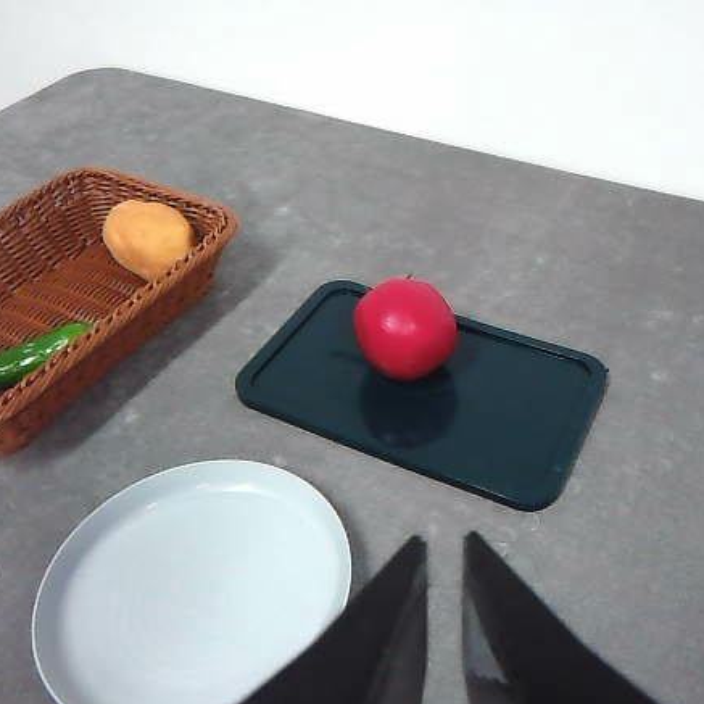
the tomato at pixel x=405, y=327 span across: 7.4 centimeters
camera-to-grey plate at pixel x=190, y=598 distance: 44.5 centimeters
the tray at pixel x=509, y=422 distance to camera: 54.7 centimeters
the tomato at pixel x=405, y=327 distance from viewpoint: 52.8 centimeters
